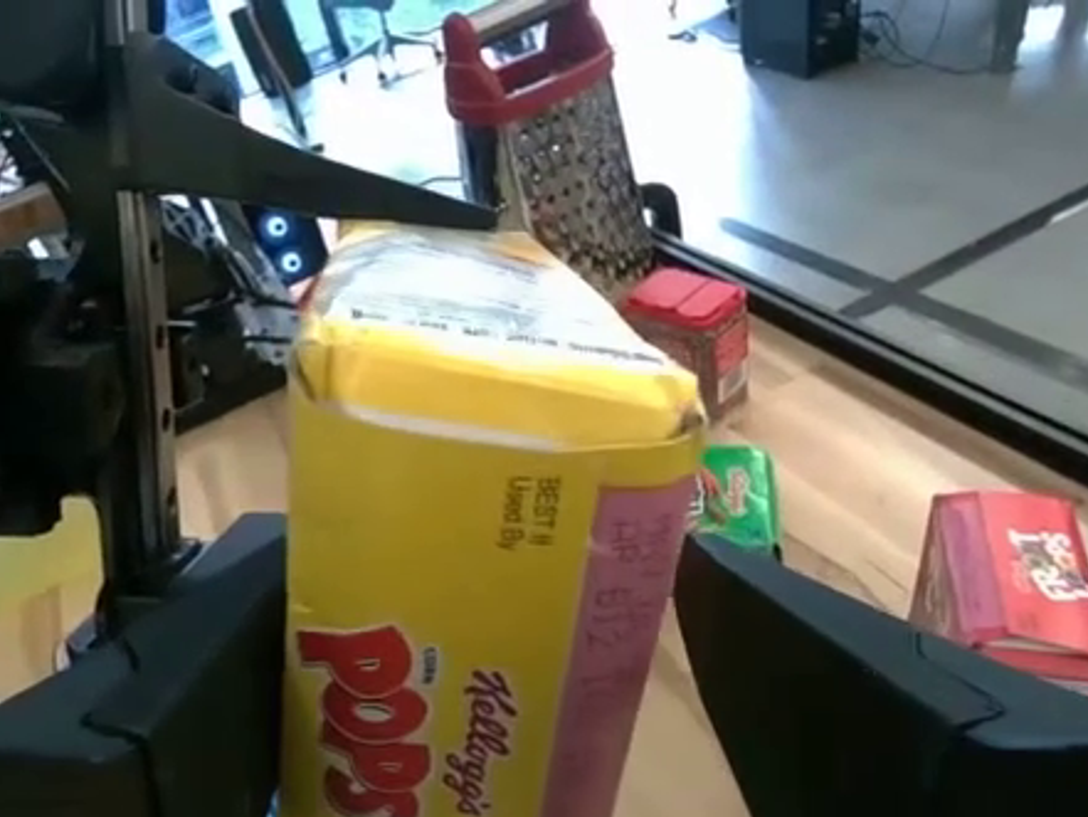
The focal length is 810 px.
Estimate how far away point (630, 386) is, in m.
0.07
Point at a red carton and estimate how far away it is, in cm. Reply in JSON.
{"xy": [1007, 601], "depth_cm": 23.6}
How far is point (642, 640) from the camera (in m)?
0.08
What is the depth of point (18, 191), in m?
1.51
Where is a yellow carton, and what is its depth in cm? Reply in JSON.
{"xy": [497, 420], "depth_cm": 6.6}
